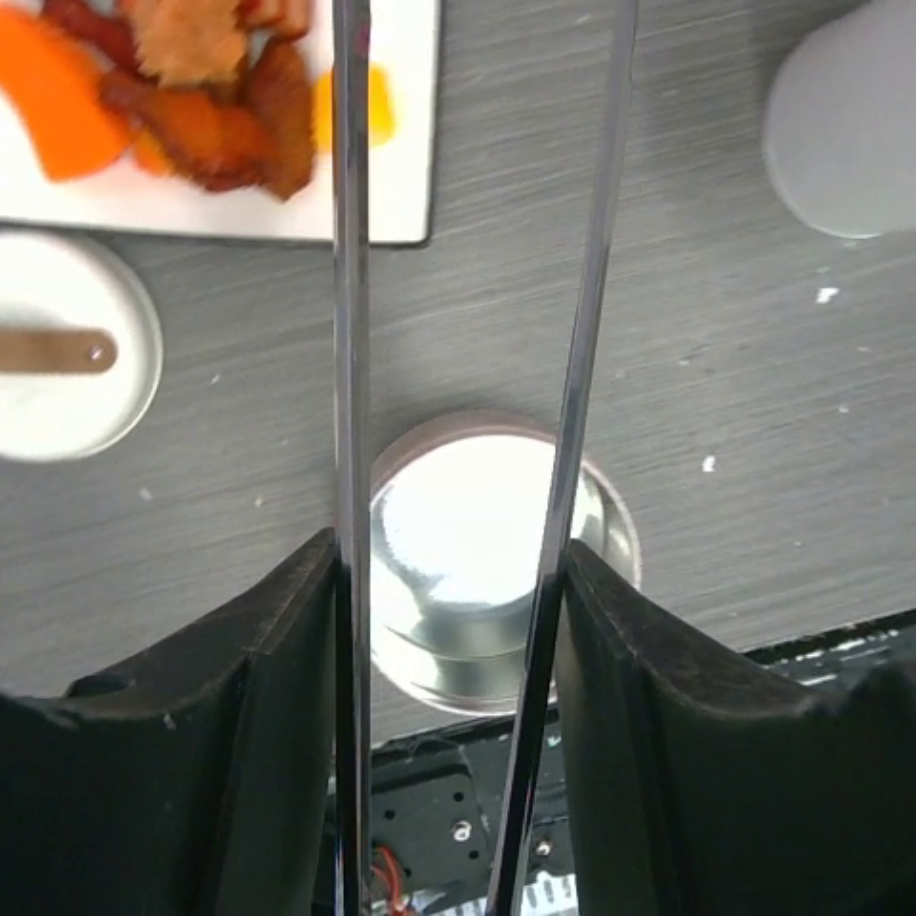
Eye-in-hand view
Input: If a waterline drawn on the image rose steadily from its bottom edge, which of the food located at (29, 58) or the brown strap located at (71, 352) would it reach first?
Output: the brown strap
Input: Cropping slivers off the image's upper edge, which object is lost sooner, the food located at (29, 58) or the brown strap located at (71, 352)?
Output: the food
Input: If someone said the camera shows the food located at (29, 58) on the gripper's right, would you disagree or agree?
Output: disagree
Input: From the wrist camera's view, which side of the white lid located at (39, 281) faces away from the gripper: right or left?
Output: left
Input: From the camera's view, which way should the gripper move to get away from the food located at (29, 58): left or right?
Output: right
